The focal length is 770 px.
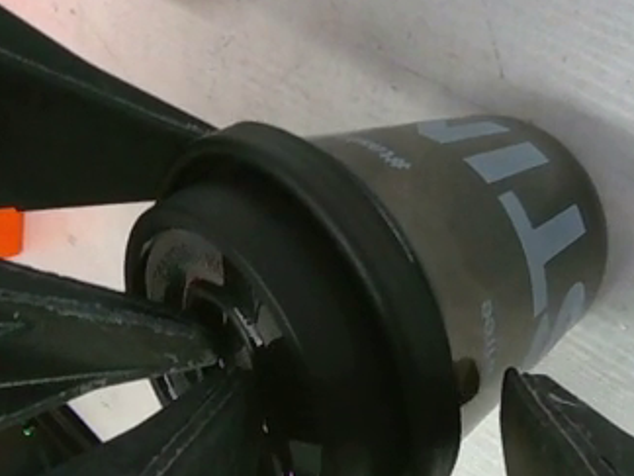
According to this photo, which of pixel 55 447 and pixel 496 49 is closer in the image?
pixel 496 49

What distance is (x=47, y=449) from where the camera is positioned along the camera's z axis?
53.7 centimetres

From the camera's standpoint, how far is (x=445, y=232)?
0.482 ft

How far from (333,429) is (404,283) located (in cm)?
2.8

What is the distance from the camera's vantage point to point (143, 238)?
6.24 inches

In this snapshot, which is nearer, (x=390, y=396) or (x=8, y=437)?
(x=390, y=396)

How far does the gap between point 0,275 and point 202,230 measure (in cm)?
3.6

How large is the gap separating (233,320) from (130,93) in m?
0.062

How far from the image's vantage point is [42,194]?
0.198 metres

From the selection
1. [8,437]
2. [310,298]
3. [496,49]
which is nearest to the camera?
[310,298]

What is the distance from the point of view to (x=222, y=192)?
0.146m

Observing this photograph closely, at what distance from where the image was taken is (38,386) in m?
0.162

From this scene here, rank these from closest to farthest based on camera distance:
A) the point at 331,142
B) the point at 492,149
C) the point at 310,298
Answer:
the point at 310,298, the point at 331,142, the point at 492,149

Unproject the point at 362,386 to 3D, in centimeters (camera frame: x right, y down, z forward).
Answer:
(0.8, 2.5, 13.1)

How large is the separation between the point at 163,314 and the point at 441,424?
56 millimetres

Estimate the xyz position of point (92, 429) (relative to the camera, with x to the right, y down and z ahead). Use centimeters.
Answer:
(-14.4, 12.5, 51.0)

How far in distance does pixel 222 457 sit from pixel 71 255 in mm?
355

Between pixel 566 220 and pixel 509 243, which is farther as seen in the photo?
pixel 566 220

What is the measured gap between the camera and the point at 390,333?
13.0 centimetres

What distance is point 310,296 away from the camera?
13.0 centimetres

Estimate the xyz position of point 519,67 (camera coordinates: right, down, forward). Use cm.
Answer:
(5.5, -4.6, 20.8)

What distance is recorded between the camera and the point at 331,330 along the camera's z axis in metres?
0.130

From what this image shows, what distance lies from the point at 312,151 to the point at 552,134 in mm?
92
